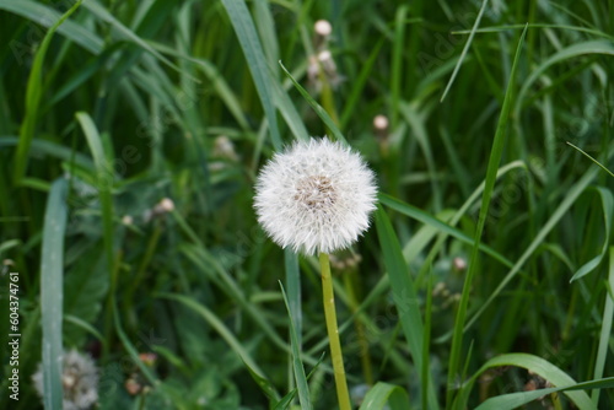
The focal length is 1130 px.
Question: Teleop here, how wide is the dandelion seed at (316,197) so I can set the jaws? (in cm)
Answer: 4.2

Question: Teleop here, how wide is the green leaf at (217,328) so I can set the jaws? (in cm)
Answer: 0.5

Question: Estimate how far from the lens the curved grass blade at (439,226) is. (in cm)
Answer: 44.1

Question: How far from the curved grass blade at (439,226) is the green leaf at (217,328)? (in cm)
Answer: 12.7

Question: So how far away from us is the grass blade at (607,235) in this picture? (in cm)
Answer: 43.7

